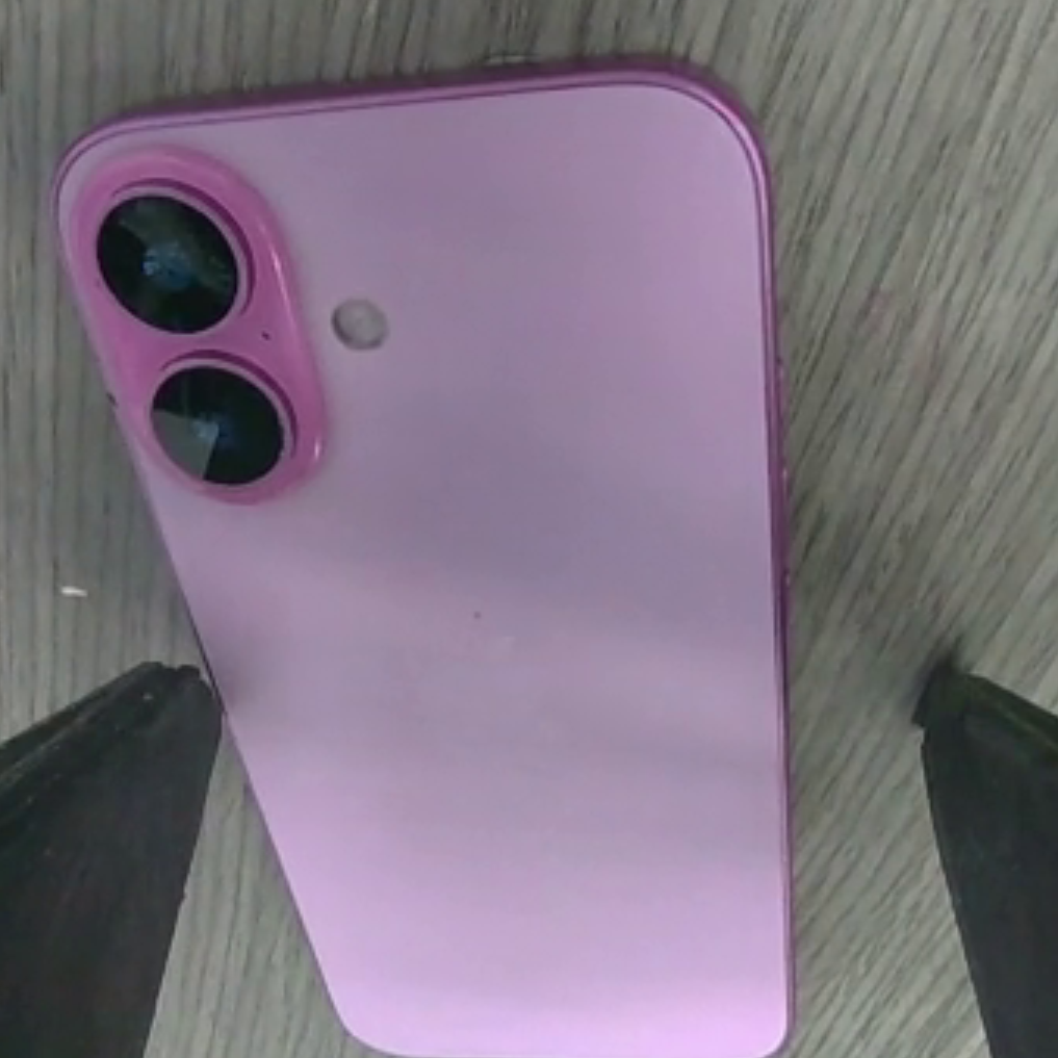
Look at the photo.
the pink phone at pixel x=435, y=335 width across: 7 centimeters.
